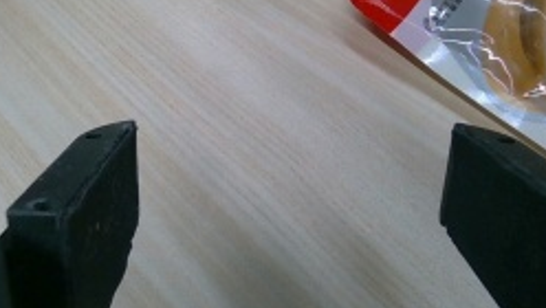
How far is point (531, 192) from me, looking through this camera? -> 74 mm
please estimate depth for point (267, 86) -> 154 mm
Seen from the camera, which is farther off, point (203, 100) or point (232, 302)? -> Point (203, 100)
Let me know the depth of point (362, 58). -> 159 mm
